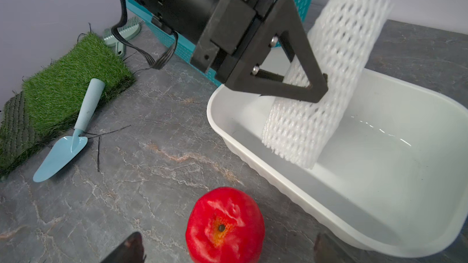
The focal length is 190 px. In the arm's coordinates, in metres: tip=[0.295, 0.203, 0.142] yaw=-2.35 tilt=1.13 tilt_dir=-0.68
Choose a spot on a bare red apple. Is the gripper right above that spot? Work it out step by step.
Bare red apple: pixel (225, 233)
Spot straight below the gripper: (245, 262)
Error right in the image ≈ -0.015 m
Error up in the image ≈ 0.018 m
Image right, in the arm's axes = (cos(yaw), sin(yaw)) = (cos(-2.35), sin(-2.35)) = (-0.703, -0.711)
Image up, in the arm's axes = (-sin(yaw), cos(yaw)) = (0.711, -0.703)
Move = error right * image right + error up * image up = -0.015 * (-0.703, -0.711) + 0.018 * (0.711, -0.703) = (0.023, -0.002) m
Goal = tip + move = (0.295, 0.203) + (0.023, -0.002) = (0.318, 0.201) m
Length of the move = sqrt(0.023^2 + (-0.002)^2) = 0.023 m
Lined up (within 0.02 m)? 0.023 >= 0.02, so no
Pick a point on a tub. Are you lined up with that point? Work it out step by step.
Tub: pixel (382, 175)
Spot straight below the gripper: (245, 262)
Error right in the image ≈ 0.148 m
Error up in the image ≈ 0.080 m
Image right, in the arm's axes = (cos(yaw), sin(yaw)) = (cos(-2.35), sin(-2.35)) = (-0.703, -0.711)
Image up, in the arm's axes = (-sin(yaw), cos(yaw)) = (0.711, -0.703)
Move = error right * image right + error up * image up = 0.148 * (-0.703, -0.711) + 0.080 * (0.711, -0.703) = (-0.047, -0.161) m
Goal = tip + move = (0.295, 0.203) + (-0.047, -0.161) = (0.248, 0.042) m
Length of the move = sqrt((-0.047)^2 + (-0.161)^2) = 0.168 m
Lined up (within 0.02 m)? 0.168 >= 0.02, so no
